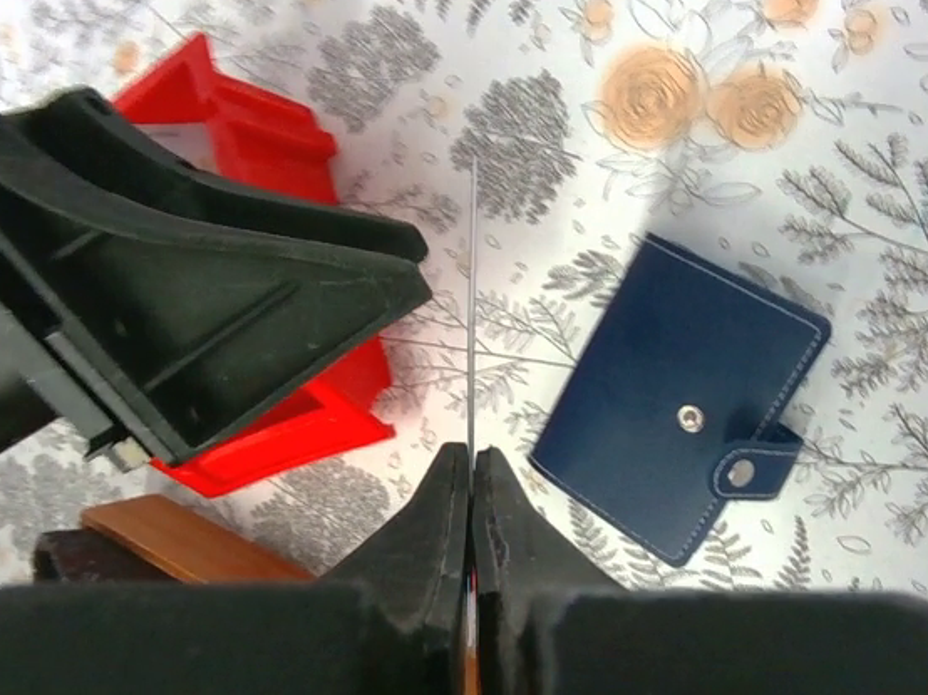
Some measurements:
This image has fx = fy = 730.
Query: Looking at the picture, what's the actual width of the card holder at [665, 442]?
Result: 8.4 cm
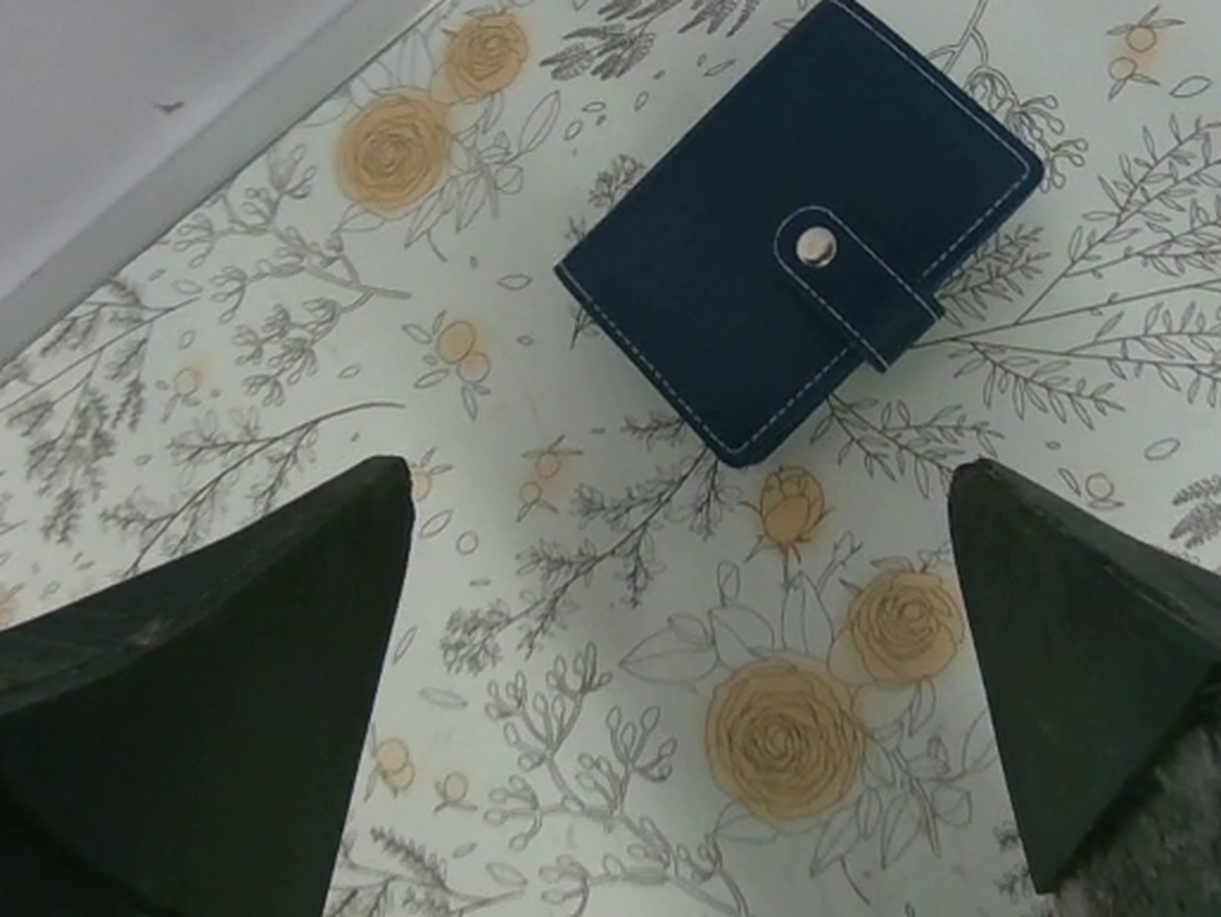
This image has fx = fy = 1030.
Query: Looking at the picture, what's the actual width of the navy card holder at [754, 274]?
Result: 10.3 cm
